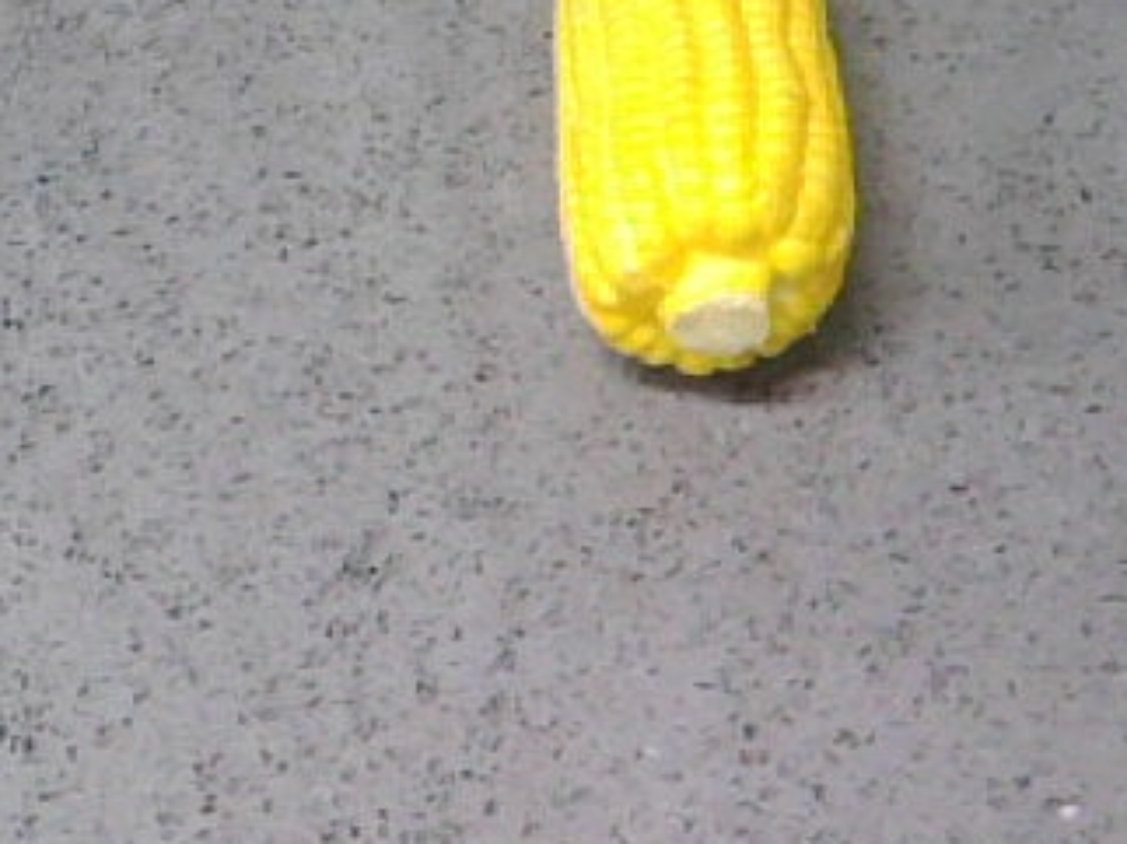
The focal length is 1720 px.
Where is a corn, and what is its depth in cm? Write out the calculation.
Pixel: (698, 89)
Opposite edges: (558, 99), (841, 99)
Span in pixels = 841 − 558 = 283 px
True span ≈ 5.0 cm
Depth = focal length × true span / span in pixels = 1720 × 5.0 / 283 = 30.4 cm
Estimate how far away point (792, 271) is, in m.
0.28
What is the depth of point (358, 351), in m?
0.32
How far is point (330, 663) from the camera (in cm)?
28.4
